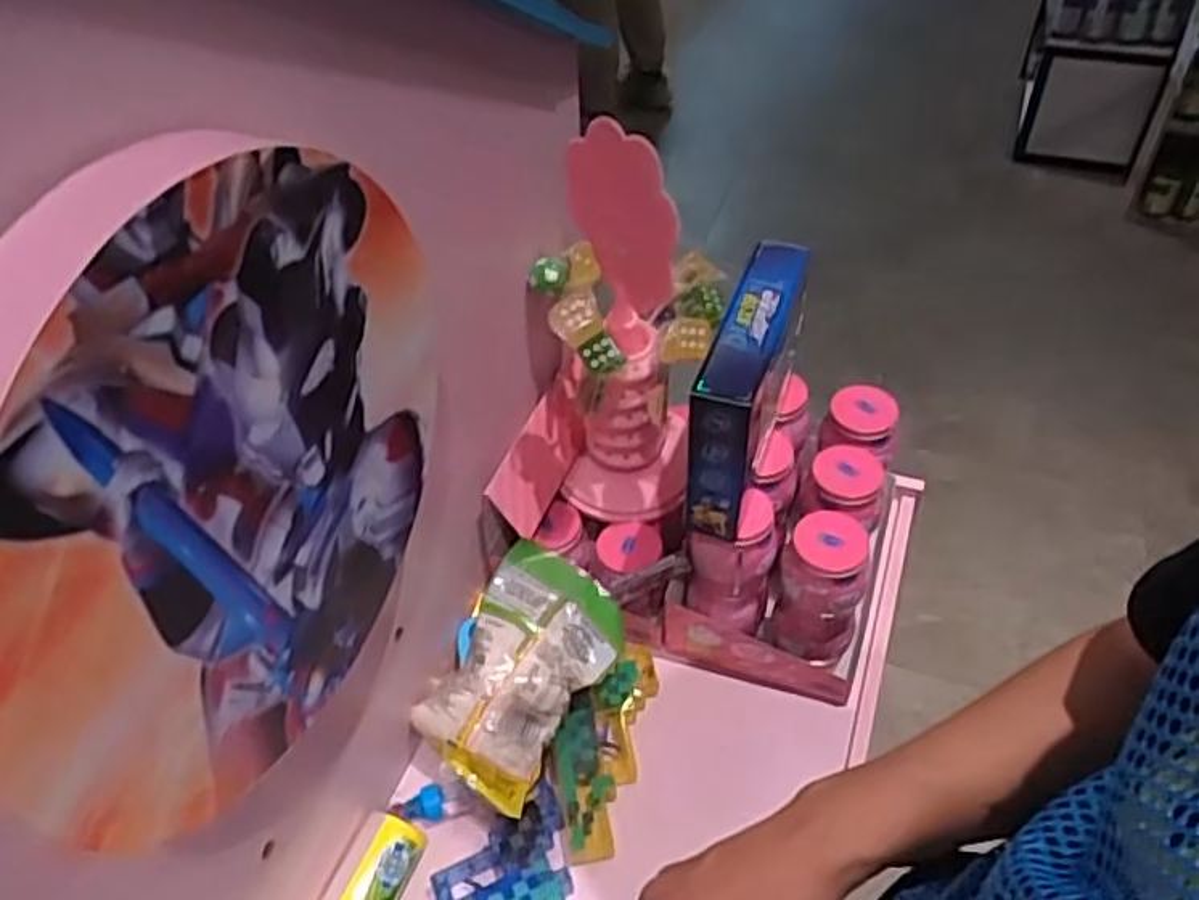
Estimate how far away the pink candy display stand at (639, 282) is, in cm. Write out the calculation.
Edge pixels: (611, 117), (606, 522)
Actual span ≈ 31.7 cm
Span in pixels = sqrt((611 - 606)^2 + (522 - 117)^2) = 405 px
Focal length ≈ 920 px
Depth = focal length * actual span / span in pixels = 920 * 31.7 / 405 = 72.0 cm
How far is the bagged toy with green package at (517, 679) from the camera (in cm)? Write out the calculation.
Edge pixels: (586, 571), (458, 774)
Actual span ≈ 18.5 cm
Span in pixels = sqrt((586 - 458)^2 + (774 - 571)^2) = 240 px
Depth = focal length * actual span / span in pixels = 920 * 18.5 / 240 = 70.9 cm
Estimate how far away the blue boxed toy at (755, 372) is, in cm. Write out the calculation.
Edge pixels: (787, 242), (690, 529)
Actual span ≈ 21.9 cm
Span in pixels = sqrt((787 - 690)^2 + (529 - 242)^2) = 303 px
Depth = focal length * actual span / span in pixels = 920 * 21.9 / 303 = 66.5 cm
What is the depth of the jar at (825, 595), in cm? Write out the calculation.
Edge pixels: (838, 511), (801, 657)
Actual span ≈ 11.6 cm
Span in pixels = sqrt((838 - 801)^2 + (657 - 511)^2) = 151 px
Depth = focal length * actual span / span in pixels = 920 * 11.6 / 151 = 70.7 cm
